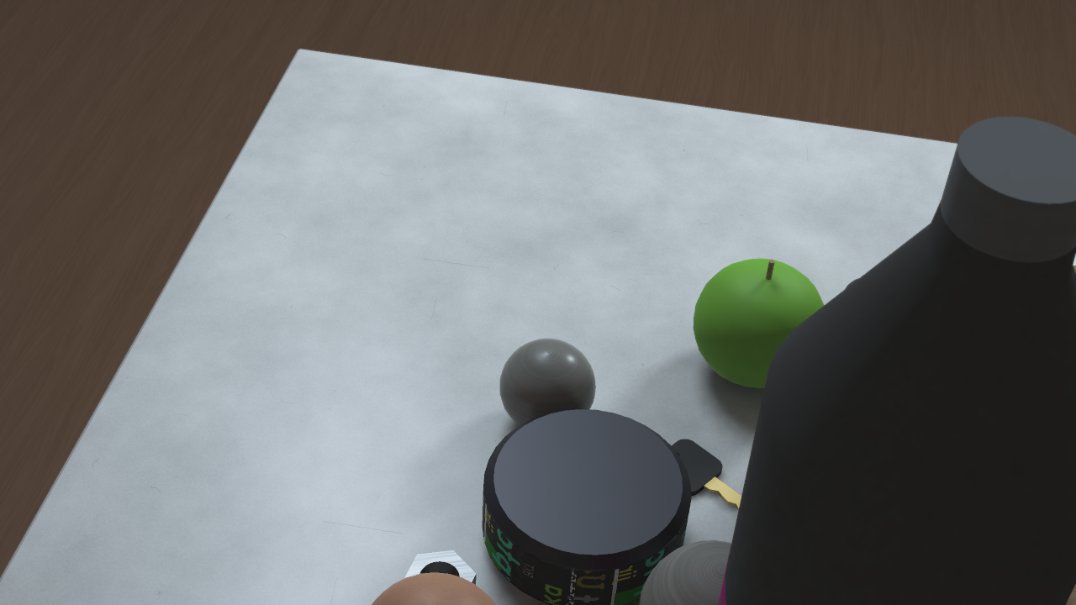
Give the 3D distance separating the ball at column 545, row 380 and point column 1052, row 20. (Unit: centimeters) roughly 169.3 cm
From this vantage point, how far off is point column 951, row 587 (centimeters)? 34.0 cm, roughly.
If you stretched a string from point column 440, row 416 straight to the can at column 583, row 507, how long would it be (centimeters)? 10.6 cm
